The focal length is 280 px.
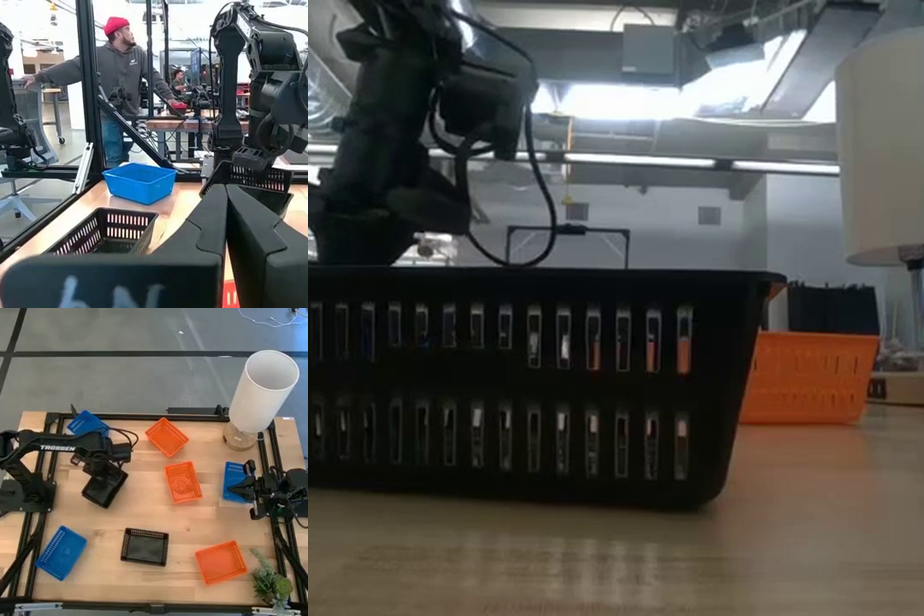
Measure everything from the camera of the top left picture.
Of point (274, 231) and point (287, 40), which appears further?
point (287, 40)

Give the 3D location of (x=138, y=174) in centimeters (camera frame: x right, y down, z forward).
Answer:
(-3.7, 5.6, 75.5)

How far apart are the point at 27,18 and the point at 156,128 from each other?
12.867 feet

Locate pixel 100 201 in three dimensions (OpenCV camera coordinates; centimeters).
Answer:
(-12.5, 11.4, 69.4)

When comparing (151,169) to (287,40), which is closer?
(287,40)

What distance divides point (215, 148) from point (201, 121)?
142.9 cm

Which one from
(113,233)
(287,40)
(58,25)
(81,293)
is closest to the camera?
(81,293)

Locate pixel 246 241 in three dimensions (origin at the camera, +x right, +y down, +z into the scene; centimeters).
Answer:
(2.5, 2.4, 7.2)

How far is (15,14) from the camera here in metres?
4.907

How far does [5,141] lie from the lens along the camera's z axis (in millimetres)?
896

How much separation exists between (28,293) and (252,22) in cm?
57.2

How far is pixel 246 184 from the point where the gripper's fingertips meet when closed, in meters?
0.614

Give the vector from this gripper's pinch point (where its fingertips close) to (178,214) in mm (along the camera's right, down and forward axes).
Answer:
(25, 110, 486)

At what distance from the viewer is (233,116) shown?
27.29 inches

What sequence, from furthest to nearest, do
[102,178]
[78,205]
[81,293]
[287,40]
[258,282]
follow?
1. [102,178]
2. [78,205]
3. [287,40]
4. [258,282]
5. [81,293]

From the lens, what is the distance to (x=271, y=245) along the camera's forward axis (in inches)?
2.32

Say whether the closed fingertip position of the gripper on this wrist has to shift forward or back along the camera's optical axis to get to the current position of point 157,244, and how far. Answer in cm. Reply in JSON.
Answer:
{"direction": "forward", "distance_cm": 37.9}

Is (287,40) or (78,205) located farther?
(78,205)

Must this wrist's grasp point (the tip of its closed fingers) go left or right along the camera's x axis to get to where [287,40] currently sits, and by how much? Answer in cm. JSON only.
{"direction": "right", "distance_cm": 18.0}

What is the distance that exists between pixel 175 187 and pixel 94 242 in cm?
30.7

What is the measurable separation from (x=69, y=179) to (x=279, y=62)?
0.716 m

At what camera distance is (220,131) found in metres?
0.712

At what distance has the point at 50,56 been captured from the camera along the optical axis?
16.656 ft

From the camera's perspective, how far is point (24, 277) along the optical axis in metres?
0.037

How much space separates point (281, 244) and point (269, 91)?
38.9cm

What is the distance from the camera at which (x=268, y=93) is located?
398mm

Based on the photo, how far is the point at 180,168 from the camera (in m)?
0.853
